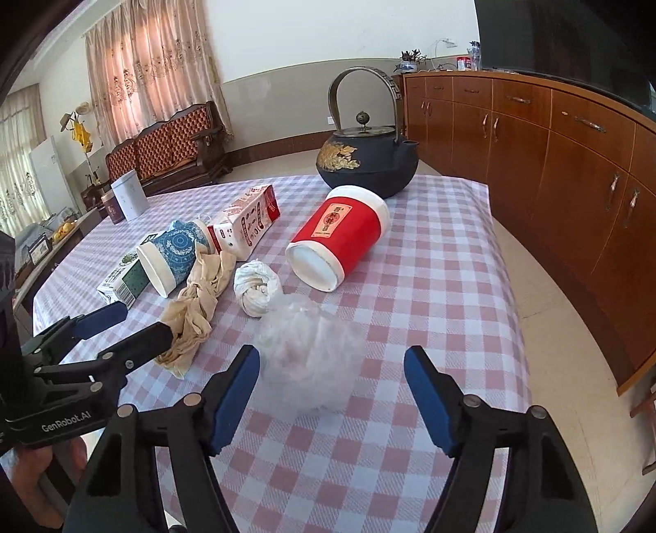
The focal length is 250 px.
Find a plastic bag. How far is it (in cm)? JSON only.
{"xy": [310, 352], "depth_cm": 11.7}
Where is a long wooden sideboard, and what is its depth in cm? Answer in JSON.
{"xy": [518, 149], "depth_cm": 74.6}
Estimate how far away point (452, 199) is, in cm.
31.6
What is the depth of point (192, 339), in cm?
16.3
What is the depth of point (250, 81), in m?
1.82
